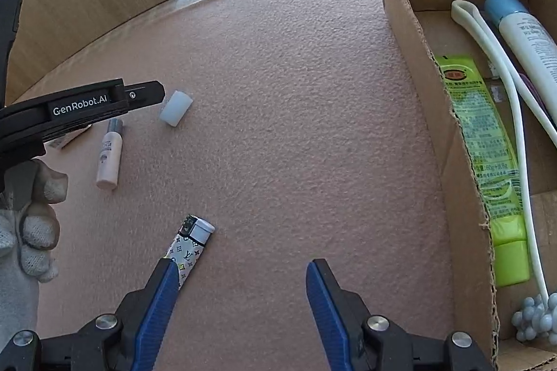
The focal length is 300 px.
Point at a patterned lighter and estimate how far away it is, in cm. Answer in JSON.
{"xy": [189, 249], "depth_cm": 19.1}
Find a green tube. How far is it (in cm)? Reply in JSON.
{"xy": [479, 163], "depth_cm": 12.0}
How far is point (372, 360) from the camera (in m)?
0.06
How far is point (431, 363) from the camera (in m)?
0.06
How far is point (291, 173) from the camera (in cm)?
18.9
